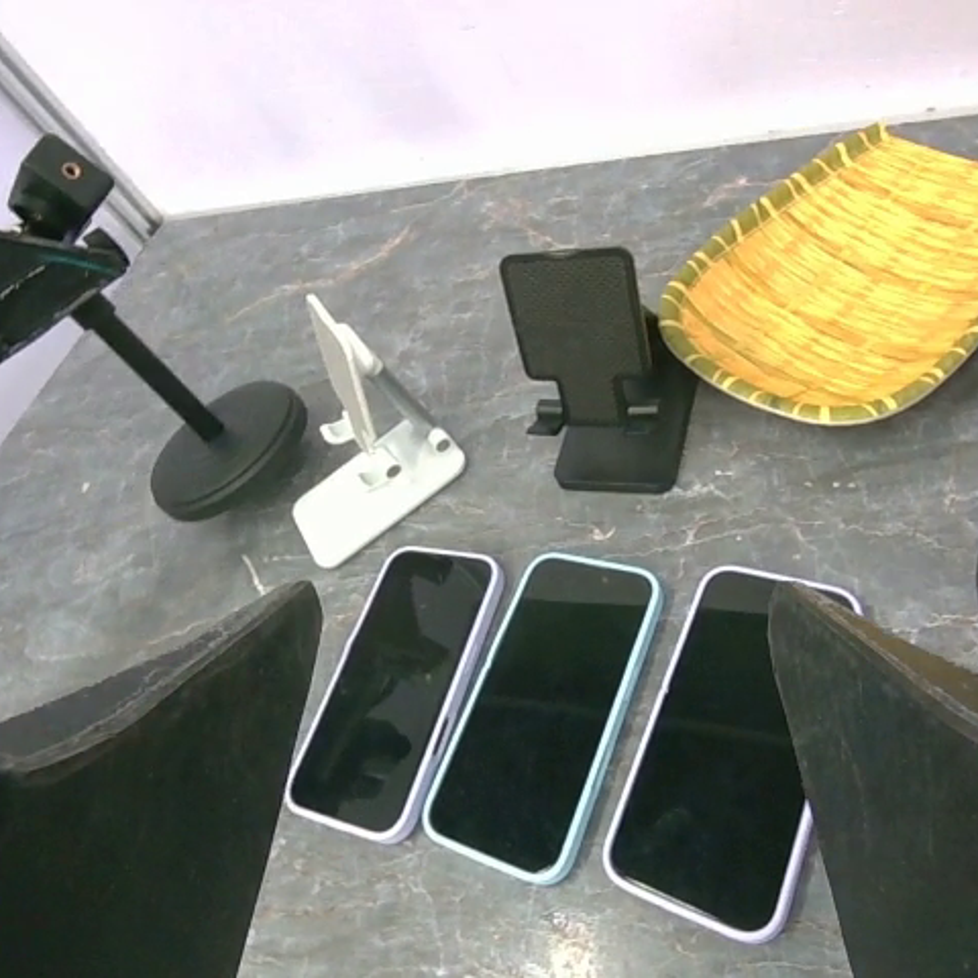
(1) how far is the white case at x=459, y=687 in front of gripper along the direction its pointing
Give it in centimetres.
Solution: Only counting the approach direction, the white case at x=459, y=687 is forward of the fingertip plane by 10.1 cm.
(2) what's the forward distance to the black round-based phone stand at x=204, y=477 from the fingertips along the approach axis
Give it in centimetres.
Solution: Looking down the gripper's axis, the fingertips are behind the black round-based phone stand at x=204, y=477 by 24.3 cm.
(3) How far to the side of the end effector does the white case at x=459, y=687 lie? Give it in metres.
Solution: To line the gripper up with the white case at x=459, y=687, it needs to move 0.043 m to the left.
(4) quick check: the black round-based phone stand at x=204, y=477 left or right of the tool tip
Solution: Relative to my fingers, the black round-based phone stand at x=204, y=477 is on my left.
